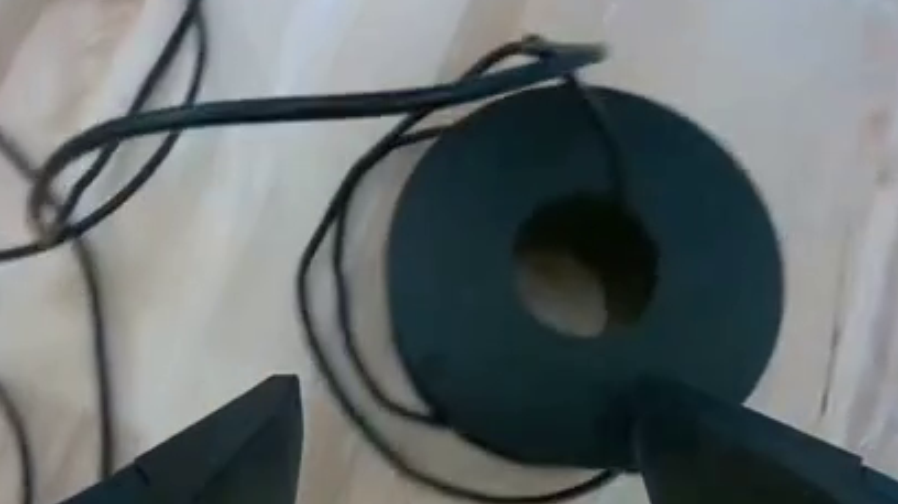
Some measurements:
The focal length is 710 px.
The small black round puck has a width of 0.067 m.
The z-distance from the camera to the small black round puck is 0.122 m.
